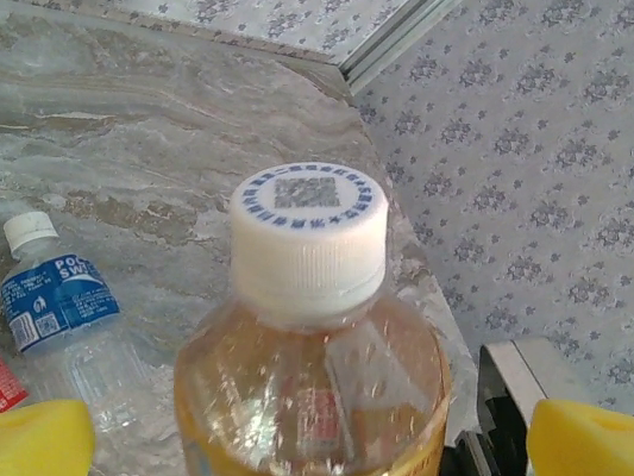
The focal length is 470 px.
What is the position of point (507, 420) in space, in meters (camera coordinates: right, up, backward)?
(0.065, -0.062, -0.158)

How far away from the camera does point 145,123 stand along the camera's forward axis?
0.467 meters

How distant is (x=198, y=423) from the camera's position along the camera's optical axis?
0.102 meters

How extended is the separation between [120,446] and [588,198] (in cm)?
61.0

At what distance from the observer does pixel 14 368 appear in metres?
0.309

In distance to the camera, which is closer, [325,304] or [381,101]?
[325,304]

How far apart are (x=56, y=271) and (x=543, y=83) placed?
24.64 inches

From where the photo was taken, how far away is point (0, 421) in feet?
0.250

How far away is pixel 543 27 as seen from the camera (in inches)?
24.73

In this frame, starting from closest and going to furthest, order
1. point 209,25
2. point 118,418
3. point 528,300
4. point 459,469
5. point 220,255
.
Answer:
point 459,469, point 118,418, point 220,255, point 209,25, point 528,300

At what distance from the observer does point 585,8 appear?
59.3 centimetres

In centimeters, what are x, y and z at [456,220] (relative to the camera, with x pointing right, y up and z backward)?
(21.9, 2.7, -74.6)

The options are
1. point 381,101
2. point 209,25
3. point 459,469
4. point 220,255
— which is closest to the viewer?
point 459,469

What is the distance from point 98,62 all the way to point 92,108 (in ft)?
0.195

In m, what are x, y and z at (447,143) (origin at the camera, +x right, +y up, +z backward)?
(0.204, 0.147, -0.740)

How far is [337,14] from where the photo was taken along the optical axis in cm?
67.8

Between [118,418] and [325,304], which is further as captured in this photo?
[118,418]

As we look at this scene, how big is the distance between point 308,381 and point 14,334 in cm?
26.8

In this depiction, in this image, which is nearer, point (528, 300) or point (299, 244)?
point (299, 244)

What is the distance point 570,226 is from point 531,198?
2.54 inches

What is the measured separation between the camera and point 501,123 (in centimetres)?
68.1

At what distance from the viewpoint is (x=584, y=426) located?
2.99 inches

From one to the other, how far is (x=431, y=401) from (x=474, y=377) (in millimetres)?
605
